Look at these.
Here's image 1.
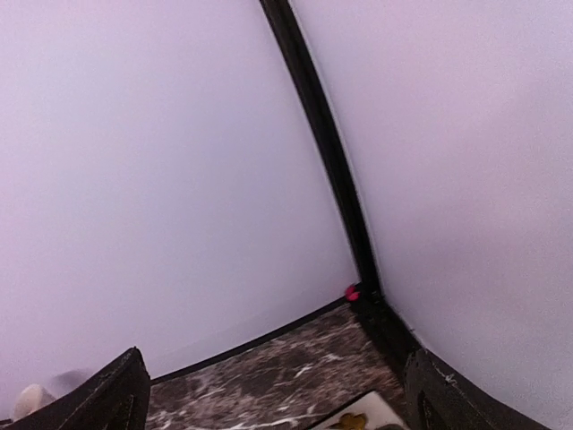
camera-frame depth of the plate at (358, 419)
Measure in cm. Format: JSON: {"result_cm": 31.6}
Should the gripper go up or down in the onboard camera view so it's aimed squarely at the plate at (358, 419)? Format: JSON {"result": "down"}
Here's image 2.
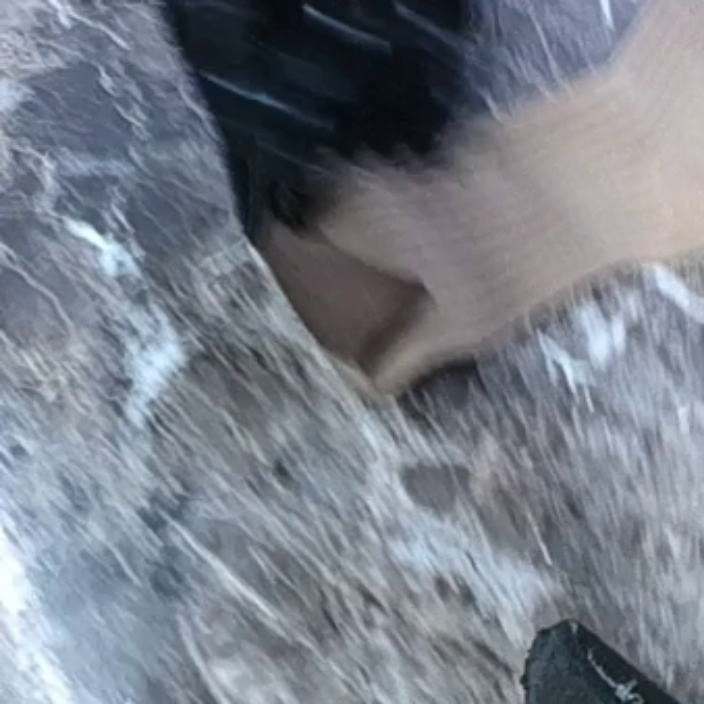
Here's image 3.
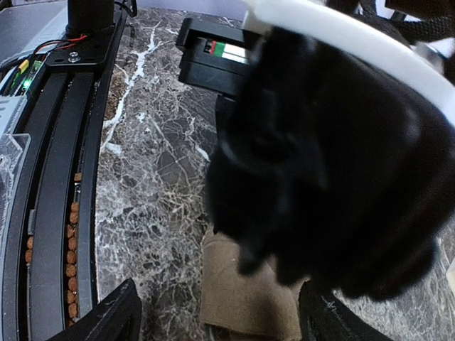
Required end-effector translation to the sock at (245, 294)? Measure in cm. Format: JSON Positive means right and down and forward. {"right_cm": 1.1, "down_cm": 1.2, "forward_cm": 0.8}
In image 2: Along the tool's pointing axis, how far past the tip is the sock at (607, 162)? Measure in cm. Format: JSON {"result_cm": 16.0}
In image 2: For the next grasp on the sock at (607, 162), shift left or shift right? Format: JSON {"result": "right"}
